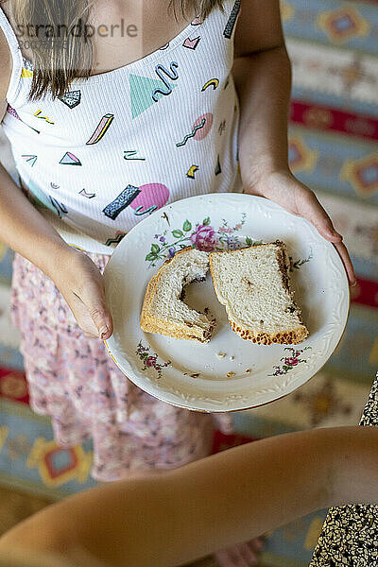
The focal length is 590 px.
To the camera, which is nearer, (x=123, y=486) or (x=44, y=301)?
(x=123, y=486)

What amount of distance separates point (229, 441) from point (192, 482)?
1.01 m

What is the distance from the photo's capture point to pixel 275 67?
1016 mm

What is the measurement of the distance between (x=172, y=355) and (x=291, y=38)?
1642mm

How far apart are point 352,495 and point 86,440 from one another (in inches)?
37.9

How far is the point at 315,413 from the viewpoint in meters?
1.47

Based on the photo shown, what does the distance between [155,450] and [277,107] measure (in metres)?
0.68

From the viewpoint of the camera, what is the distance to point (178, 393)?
780 millimetres

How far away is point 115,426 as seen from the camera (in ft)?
3.68

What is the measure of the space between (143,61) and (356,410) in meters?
1.04

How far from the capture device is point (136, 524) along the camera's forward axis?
0.42 m

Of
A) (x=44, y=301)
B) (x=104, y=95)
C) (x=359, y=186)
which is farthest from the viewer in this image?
(x=359, y=186)

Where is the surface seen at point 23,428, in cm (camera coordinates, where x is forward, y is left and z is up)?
(148, 42, -36)

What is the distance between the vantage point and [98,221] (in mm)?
927

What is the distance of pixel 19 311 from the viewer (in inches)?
42.9

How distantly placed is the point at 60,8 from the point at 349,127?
4.62 feet

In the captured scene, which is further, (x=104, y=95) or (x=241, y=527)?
(x=104, y=95)

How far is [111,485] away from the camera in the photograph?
43 centimetres

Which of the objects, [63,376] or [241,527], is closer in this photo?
[241,527]

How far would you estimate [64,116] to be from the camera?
2.55 feet

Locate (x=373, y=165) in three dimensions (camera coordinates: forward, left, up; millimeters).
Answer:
(1863, -583, 371)

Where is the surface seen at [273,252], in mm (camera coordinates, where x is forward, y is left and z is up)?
(894, -128, 47)

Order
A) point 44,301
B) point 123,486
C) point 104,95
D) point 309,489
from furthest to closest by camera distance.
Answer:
point 44,301
point 104,95
point 309,489
point 123,486
